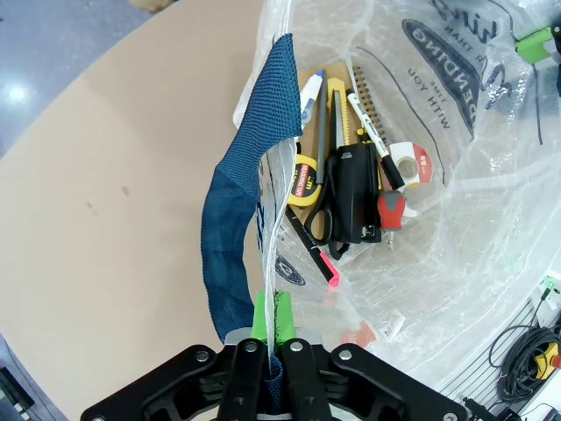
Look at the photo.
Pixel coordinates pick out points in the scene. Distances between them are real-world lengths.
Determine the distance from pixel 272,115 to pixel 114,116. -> 35.4 centimetres
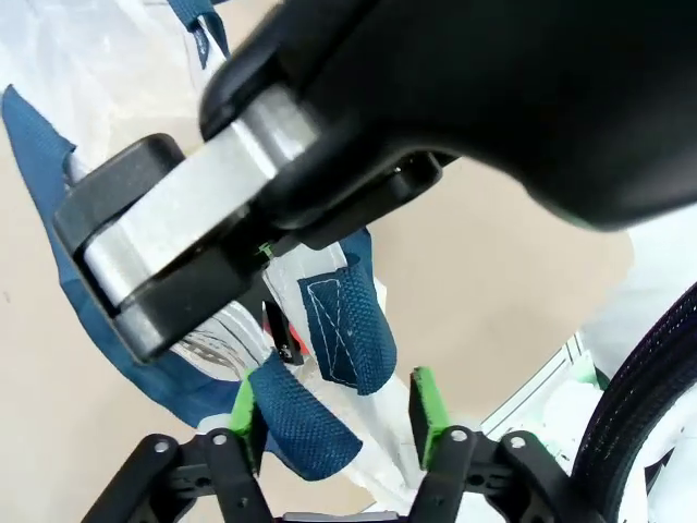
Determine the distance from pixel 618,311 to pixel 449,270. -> 97.1 centimetres
